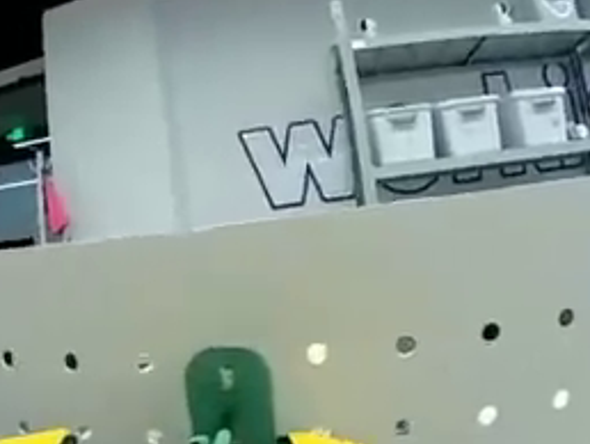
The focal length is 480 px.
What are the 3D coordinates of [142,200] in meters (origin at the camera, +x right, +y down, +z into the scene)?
(-0.797, -0.115, 2.461)

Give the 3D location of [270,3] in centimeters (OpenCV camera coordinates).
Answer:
(-8.8, -126.9, 263.8)

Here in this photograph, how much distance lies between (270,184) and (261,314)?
249.8 centimetres

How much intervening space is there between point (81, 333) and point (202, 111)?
2637 millimetres

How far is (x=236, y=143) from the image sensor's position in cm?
263.6

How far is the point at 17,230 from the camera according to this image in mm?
3134

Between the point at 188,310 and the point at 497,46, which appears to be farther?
the point at 497,46

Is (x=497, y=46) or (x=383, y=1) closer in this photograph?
(x=497, y=46)

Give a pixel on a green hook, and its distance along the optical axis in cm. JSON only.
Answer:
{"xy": [229, 408], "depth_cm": 13.4}

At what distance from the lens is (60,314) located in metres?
0.137

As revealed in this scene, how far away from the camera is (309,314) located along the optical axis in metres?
0.132

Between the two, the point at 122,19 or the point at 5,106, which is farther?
the point at 5,106

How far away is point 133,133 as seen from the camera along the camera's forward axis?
97.13 inches

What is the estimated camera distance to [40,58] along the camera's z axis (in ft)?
9.711

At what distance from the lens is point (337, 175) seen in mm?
2600

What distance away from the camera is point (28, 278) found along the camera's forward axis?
138mm

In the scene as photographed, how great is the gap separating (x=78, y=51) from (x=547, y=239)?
113.72 inches

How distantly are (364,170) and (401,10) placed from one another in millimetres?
1194
